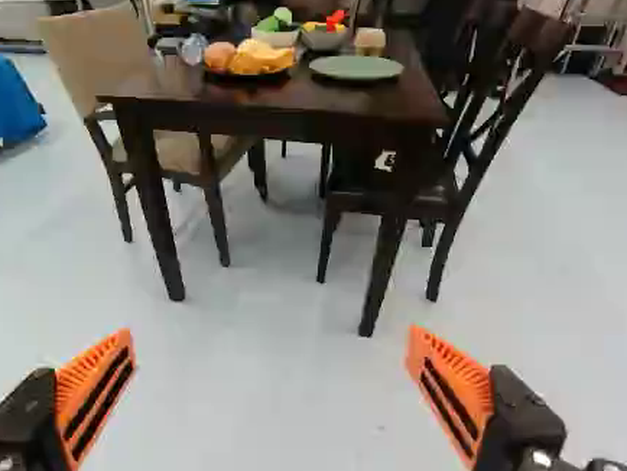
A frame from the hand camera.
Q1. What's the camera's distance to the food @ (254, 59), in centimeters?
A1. 86.5 centimeters.

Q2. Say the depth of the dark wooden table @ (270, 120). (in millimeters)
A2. 744 millimeters.

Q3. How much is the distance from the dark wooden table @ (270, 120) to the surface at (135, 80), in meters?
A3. 0.404 meters.

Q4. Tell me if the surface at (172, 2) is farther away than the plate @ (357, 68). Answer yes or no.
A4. Yes.

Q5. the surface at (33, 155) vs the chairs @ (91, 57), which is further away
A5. The surface at (33, 155).

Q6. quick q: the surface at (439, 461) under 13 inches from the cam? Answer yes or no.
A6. No.

